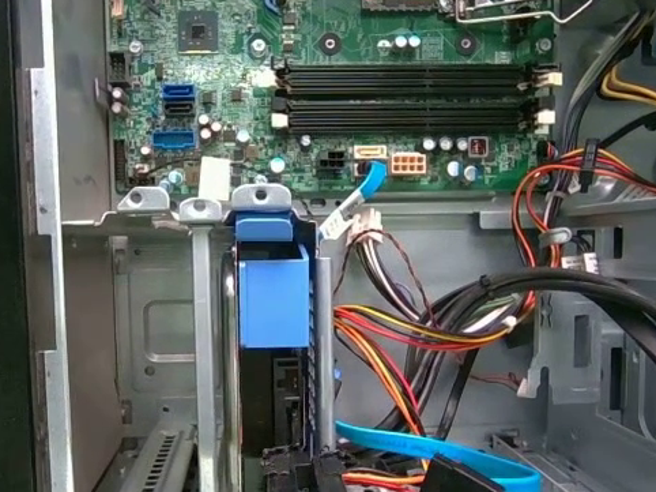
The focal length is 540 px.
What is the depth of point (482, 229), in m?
0.314
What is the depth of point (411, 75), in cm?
29.1
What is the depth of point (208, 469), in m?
0.167
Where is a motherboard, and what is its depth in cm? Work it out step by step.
Position in the image: (290, 66)
Endpoints: (109, 72), (551, 72)
Size in the image = 551 - 109 = 442 px
True size ≈ 23.5 cm
Distance = focal length · true size / size in the image = 540 · 23.5 / 442 = 28.7 cm
